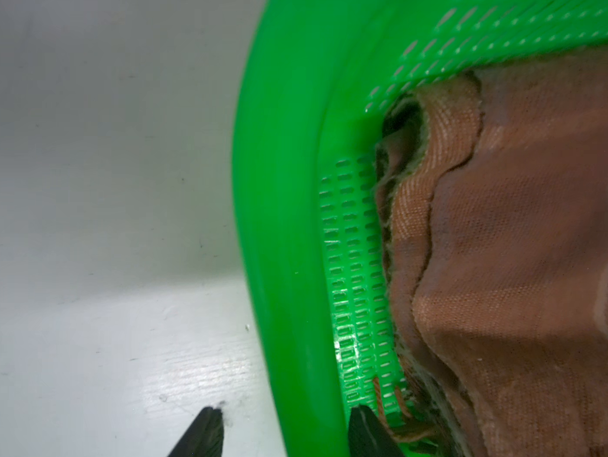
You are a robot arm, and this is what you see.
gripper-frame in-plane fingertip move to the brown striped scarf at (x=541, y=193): right by 12.1 centimetres / up by 5.0 centimetres
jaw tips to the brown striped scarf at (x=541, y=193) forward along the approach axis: 7.3 centimetres
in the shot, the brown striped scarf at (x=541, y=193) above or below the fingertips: above
